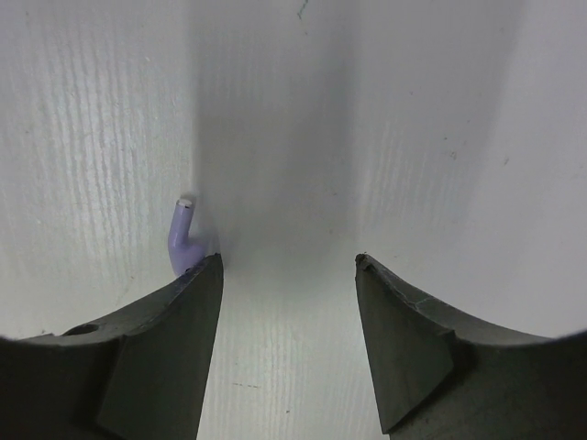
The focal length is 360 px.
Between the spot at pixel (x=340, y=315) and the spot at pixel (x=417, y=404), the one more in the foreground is the spot at pixel (x=417, y=404).
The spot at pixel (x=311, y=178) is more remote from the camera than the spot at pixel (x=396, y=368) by 5.0 cm.
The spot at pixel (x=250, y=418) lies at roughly 19.6 cm from the camera.
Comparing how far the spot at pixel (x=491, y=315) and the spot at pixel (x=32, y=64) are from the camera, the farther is the spot at pixel (x=491, y=315).
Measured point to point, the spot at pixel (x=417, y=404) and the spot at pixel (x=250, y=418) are 14.6 cm apart.
